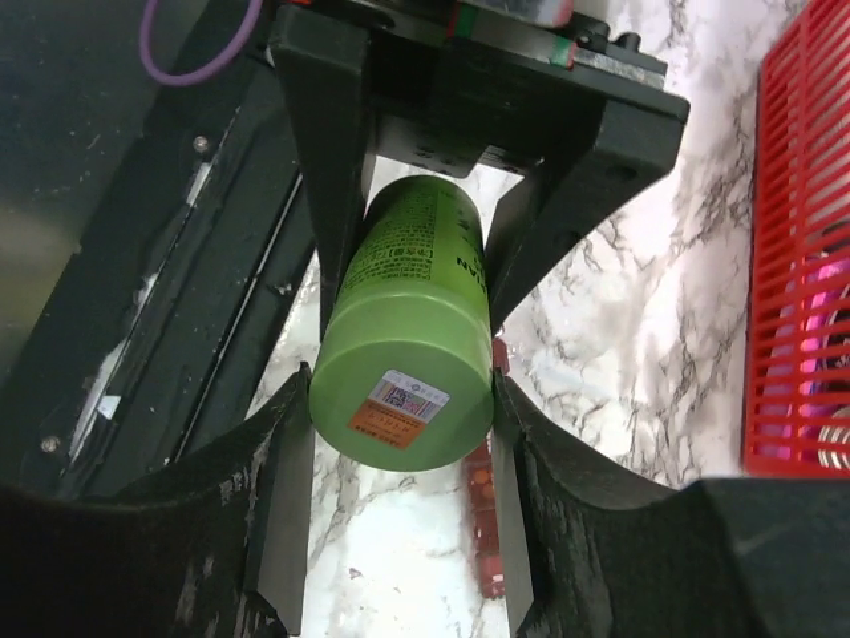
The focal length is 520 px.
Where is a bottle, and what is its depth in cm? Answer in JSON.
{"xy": [403, 378], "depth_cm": 12.9}
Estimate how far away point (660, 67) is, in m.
0.13
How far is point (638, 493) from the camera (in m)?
0.07
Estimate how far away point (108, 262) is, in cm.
37.5
